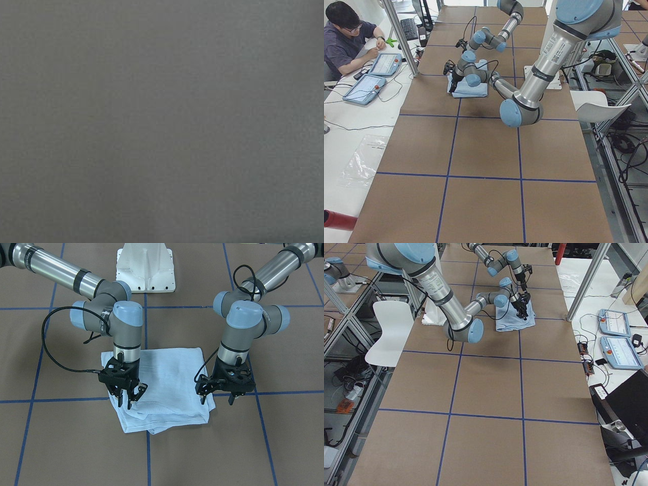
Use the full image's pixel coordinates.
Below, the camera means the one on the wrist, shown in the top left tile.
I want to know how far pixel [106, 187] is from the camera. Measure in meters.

About 0.261 meters

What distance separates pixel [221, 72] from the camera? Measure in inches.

About 11.7 inches

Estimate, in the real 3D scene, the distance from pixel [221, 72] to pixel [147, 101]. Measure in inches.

About 1.9 inches

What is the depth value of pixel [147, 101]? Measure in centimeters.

About 28.5 centimeters

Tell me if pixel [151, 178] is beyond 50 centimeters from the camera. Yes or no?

No

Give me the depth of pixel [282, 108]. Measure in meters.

About 0.290 meters

